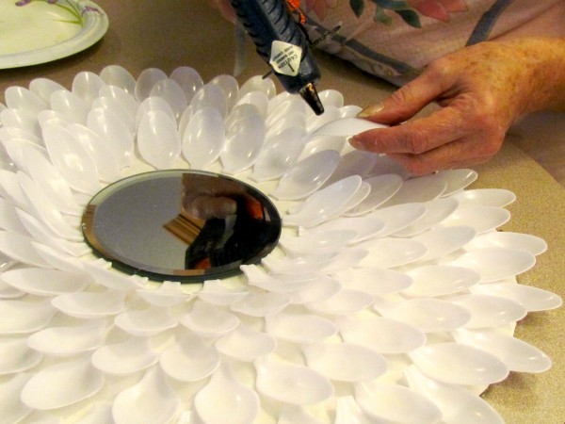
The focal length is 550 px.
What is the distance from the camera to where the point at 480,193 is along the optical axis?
0.54m

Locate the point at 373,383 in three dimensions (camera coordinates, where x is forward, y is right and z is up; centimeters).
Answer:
(36, 6, -11)

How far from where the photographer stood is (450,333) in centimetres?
40

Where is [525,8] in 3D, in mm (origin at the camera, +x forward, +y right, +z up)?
(713, 314, 263)

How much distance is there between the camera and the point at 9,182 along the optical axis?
44cm

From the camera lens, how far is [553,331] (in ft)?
1.45

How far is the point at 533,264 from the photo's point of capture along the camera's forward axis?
17.9 inches

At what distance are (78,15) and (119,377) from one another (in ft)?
2.37

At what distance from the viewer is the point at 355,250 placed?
425mm

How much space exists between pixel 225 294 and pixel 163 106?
0.99 feet

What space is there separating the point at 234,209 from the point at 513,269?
0.80 feet

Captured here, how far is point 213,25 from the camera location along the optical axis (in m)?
0.94

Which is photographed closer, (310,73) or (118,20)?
(310,73)

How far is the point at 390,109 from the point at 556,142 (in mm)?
331

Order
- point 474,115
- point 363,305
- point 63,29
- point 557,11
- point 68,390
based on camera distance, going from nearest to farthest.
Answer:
point 68,390 → point 363,305 → point 474,115 → point 557,11 → point 63,29

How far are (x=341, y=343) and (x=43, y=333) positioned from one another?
19 centimetres

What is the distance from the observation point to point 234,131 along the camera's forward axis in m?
0.60

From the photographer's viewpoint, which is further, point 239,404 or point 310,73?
point 310,73

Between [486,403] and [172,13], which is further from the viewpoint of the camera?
[172,13]

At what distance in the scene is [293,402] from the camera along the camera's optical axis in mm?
330

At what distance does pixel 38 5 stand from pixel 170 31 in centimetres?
22

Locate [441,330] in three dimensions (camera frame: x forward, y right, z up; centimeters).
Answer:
(38, 11, -8)

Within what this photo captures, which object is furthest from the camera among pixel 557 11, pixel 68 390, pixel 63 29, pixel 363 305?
pixel 63 29
